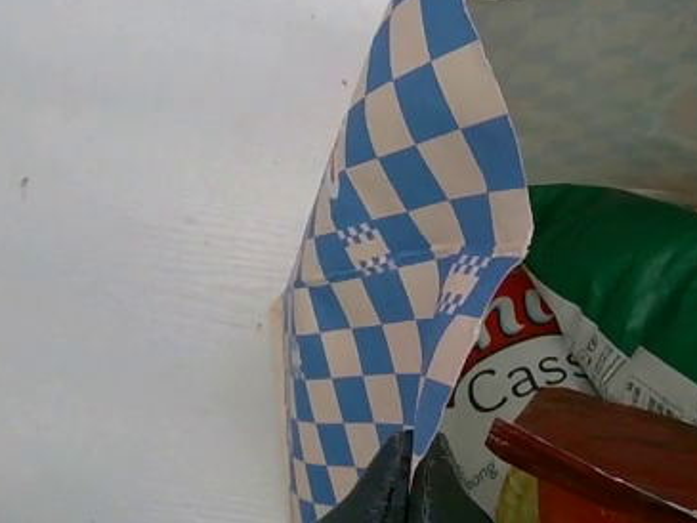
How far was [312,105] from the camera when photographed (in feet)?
1.280

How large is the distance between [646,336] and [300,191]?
0.655 feet

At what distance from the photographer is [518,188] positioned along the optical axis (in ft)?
0.393

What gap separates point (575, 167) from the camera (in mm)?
267

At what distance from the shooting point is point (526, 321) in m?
0.311

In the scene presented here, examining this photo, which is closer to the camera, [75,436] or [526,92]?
[526,92]

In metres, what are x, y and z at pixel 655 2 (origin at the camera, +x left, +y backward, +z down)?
(-0.074, -0.175, -0.063)

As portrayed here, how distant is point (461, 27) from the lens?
0.120 metres

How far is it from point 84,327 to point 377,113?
0.882ft

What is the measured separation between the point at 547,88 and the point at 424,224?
0.095 metres

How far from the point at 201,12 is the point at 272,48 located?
0.040 meters

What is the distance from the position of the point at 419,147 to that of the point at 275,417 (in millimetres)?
249

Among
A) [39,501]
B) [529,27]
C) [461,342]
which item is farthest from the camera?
[39,501]

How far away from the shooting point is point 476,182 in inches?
5.04

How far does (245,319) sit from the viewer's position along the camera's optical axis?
0.372 meters

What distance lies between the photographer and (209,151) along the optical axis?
1.271 feet

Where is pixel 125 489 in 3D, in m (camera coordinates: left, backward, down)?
(0.104, -0.359, 0.107)

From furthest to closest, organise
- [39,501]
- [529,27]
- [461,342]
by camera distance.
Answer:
[39,501] → [529,27] → [461,342]

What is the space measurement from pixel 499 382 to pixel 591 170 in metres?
0.094

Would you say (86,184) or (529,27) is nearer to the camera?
(529,27)

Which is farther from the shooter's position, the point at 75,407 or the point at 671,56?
the point at 75,407

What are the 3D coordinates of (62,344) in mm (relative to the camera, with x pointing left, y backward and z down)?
(134, -373, 40)

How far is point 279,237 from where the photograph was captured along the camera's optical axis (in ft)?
1.242
